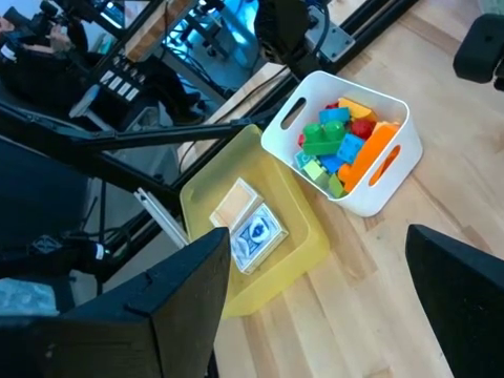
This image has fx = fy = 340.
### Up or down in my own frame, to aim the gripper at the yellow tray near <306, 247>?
down

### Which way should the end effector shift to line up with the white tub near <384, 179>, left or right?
right

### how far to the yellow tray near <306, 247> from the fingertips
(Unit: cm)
roughly 31 cm

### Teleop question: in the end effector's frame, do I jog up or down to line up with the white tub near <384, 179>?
down

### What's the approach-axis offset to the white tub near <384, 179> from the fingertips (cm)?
roughly 28 cm

